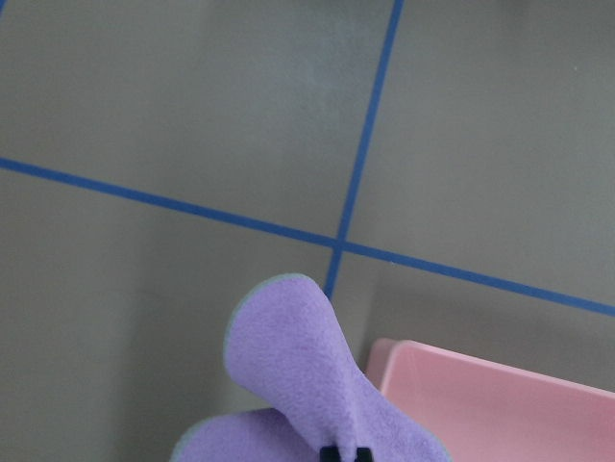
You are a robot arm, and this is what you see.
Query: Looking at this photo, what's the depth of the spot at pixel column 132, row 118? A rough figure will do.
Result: 450 mm.
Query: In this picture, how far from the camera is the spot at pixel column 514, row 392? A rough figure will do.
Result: 443 mm.
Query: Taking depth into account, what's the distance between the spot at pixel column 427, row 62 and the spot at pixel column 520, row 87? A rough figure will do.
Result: 107 mm.
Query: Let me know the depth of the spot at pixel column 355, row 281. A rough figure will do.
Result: 448 mm.
